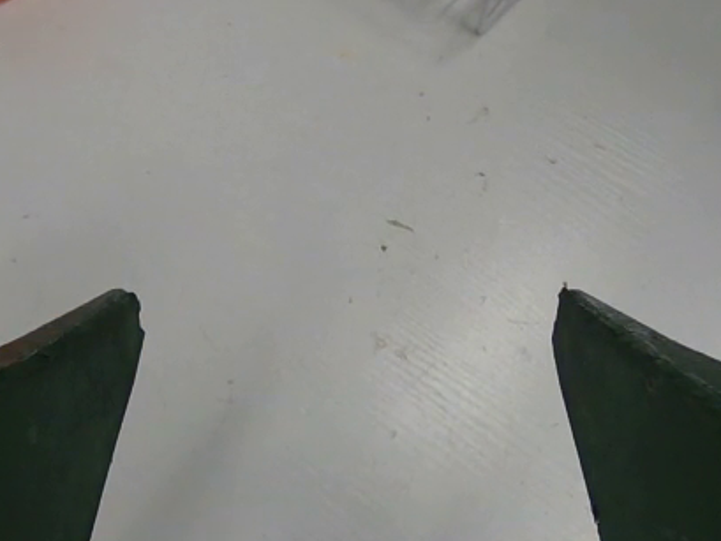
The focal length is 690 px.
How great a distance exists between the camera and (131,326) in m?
0.143

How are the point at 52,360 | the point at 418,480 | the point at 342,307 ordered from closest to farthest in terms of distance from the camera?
1. the point at 52,360
2. the point at 418,480
3. the point at 342,307

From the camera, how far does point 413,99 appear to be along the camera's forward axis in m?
0.415

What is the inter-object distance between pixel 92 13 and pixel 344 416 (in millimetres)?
302

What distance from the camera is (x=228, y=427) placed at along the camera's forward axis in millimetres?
364

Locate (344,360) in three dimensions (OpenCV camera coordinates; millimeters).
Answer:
(-9, 47, 373)

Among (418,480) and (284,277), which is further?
(284,277)

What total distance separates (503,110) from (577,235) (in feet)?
0.287

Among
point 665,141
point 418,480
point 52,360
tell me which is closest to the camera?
point 52,360

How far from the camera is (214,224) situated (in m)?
0.394

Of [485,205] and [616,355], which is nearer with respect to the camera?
[616,355]

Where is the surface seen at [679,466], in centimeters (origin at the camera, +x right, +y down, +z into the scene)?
(4.3, 2.6, 9.5)

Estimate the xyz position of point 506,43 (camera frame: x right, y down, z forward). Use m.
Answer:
(0.092, -0.143, 0.425)

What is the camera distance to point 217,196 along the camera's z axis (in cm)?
39.8

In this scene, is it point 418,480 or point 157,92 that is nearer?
point 418,480

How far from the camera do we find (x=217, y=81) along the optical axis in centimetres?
41.9

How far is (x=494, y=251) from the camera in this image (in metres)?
0.389

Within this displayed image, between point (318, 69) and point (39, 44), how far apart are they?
180mm

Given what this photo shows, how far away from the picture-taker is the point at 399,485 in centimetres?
35.6

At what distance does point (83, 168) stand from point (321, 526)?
9.54 inches

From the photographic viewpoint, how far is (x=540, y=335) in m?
0.376

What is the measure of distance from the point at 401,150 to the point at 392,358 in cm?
12.2

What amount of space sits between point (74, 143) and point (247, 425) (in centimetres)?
19.8
